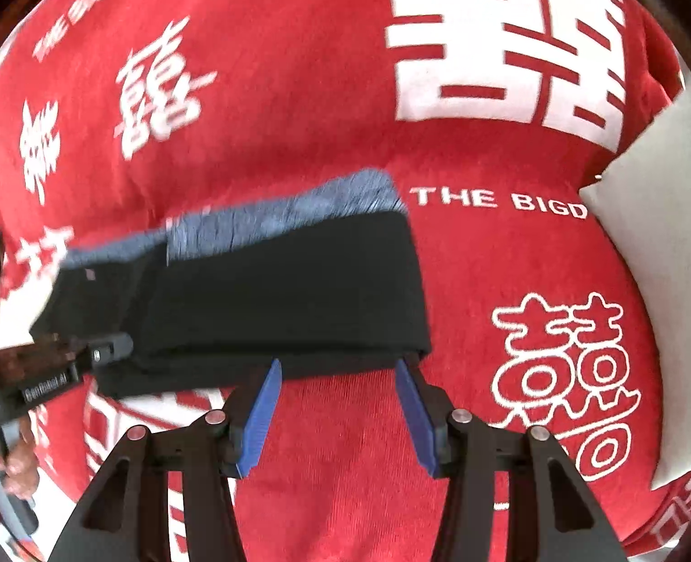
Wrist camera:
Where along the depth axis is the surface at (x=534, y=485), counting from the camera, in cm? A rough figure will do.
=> That's 4 cm.
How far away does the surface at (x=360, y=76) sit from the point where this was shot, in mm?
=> Approximately 212 mm.
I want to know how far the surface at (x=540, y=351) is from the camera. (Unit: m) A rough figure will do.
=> Its depth is about 0.18 m.
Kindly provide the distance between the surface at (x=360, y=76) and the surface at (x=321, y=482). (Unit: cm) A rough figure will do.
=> About 34 cm.
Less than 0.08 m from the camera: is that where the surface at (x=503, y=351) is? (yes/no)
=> no
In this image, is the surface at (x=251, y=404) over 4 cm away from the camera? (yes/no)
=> yes
